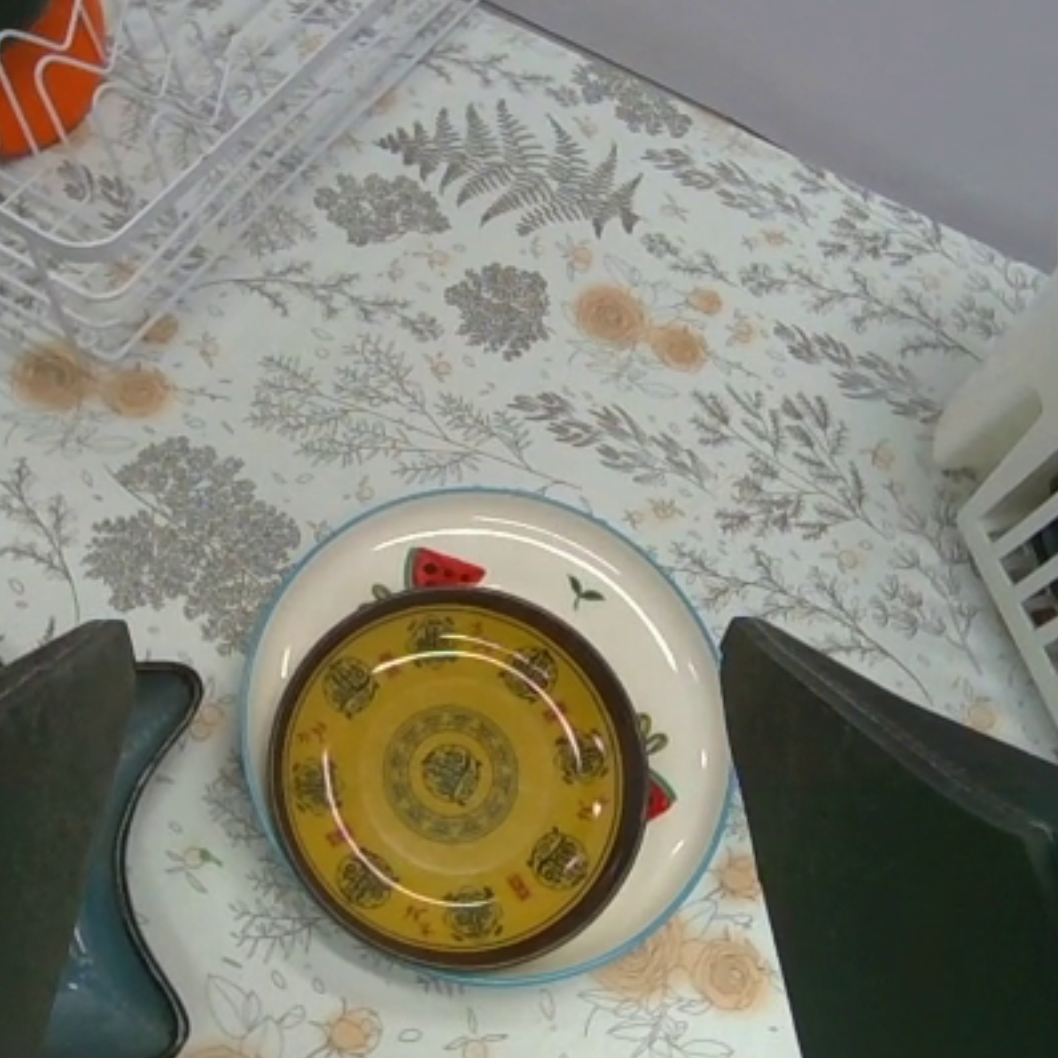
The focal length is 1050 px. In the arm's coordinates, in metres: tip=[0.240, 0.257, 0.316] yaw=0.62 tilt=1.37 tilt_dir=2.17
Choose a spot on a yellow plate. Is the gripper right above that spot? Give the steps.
Yellow plate: pixel (453, 758)
Spot straight below the gripper: (353, 909)
Error right in the picture: about 0.038 m
Error up in the picture: about 0.060 m
Picture right, in the arm's axes = (cos(yaw), sin(yaw)) = (cos(0.62), sin(0.62)) = (0.814, 0.581)
Picture up, in the arm's axes = (-sin(yaw), cos(yaw)) = (-0.581, 0.814)
Move = error right * picture right + error up * picture up = 0.038 * (0.814, 0.581) + 0.060 * (-0.581, 0.814) = (-0.004, 0.071) m
Goal = tip + move = (0.240, 0.257) + (-0.004, 0.071) = (0.236, 0.328) m
Distance to move = sqrt((-0.004)^2 + 0.071^2) = 0.071 m
Lined up (within 0.02 m)? 0.071 >= 0.02, so no
